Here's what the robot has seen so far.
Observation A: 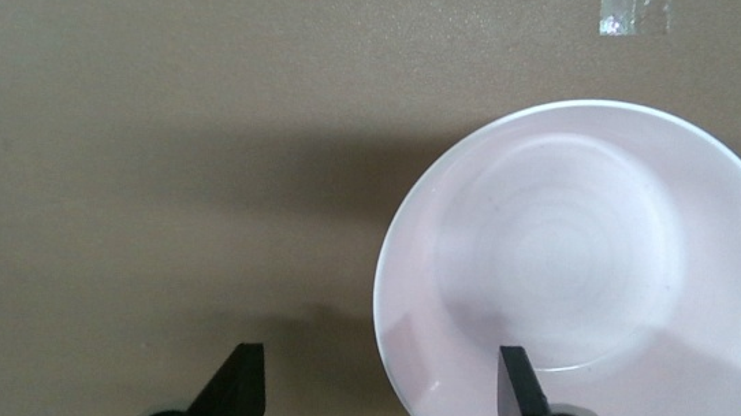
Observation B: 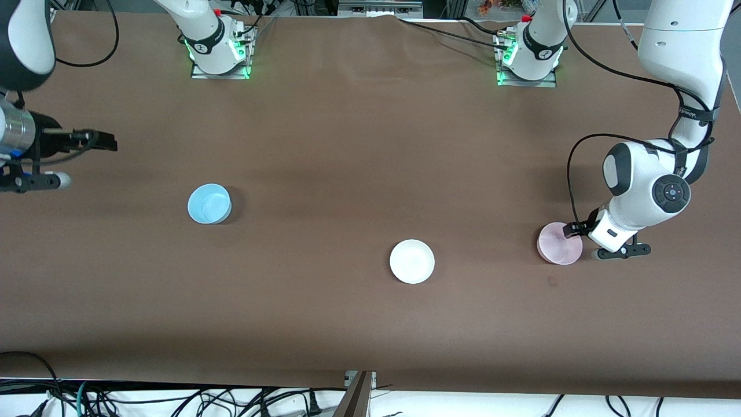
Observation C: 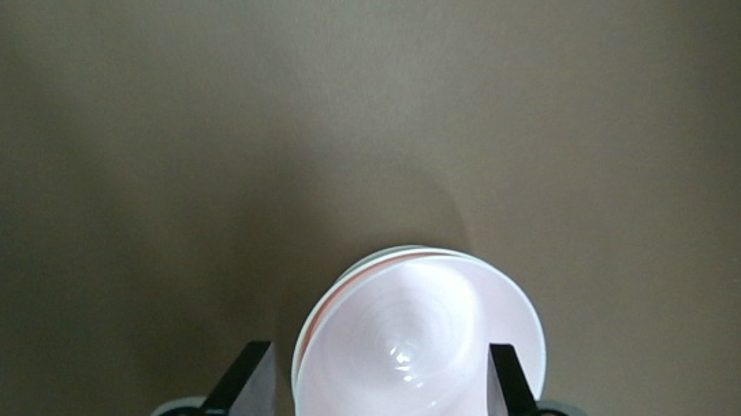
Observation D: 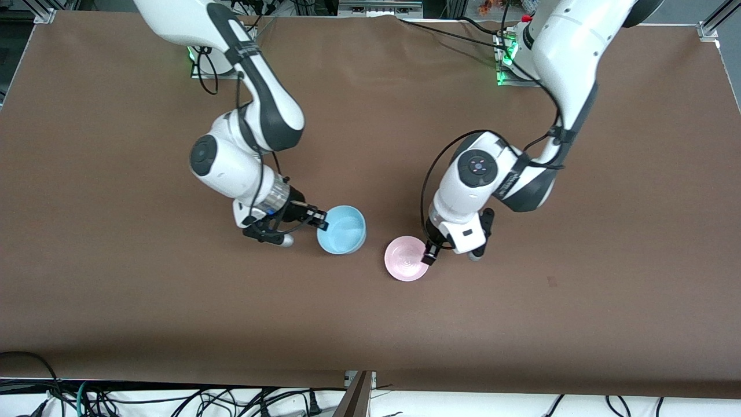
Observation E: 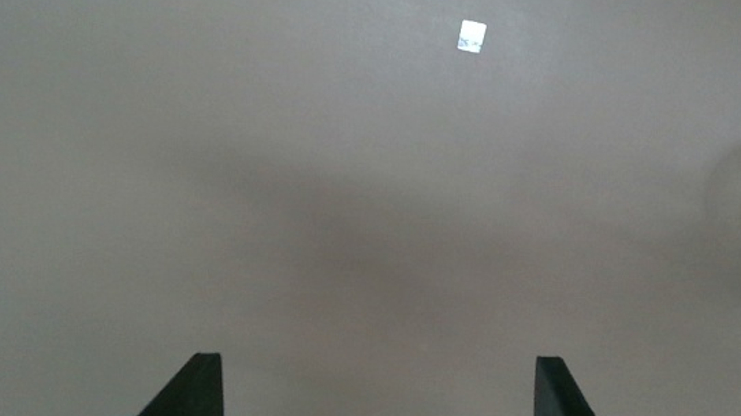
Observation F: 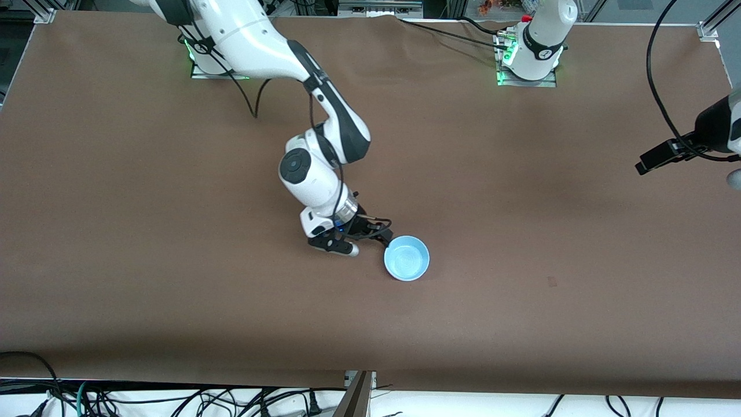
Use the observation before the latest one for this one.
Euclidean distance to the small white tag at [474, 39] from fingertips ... 44.5 cm.
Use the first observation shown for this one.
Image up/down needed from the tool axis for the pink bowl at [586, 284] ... Up.
